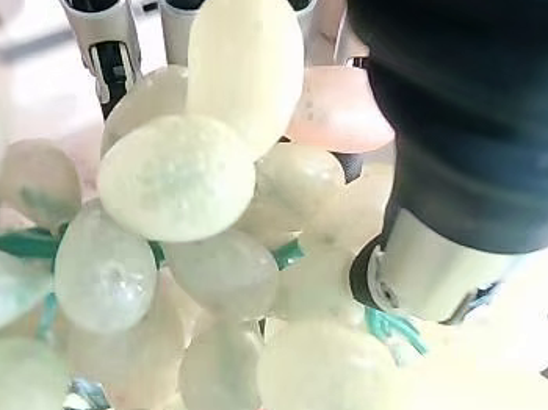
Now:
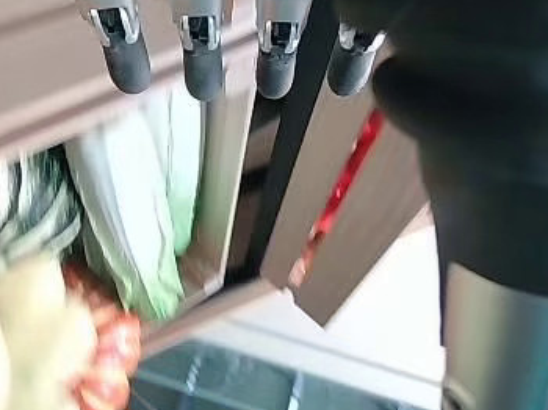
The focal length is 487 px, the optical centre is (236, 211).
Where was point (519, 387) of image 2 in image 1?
on the gripper
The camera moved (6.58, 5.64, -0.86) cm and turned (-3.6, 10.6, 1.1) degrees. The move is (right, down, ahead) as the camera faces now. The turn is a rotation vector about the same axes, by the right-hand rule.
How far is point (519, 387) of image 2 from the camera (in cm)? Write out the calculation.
Match in image 1: it moves with the camera, so can't triangulate
Depth ≈ 7.4 cm
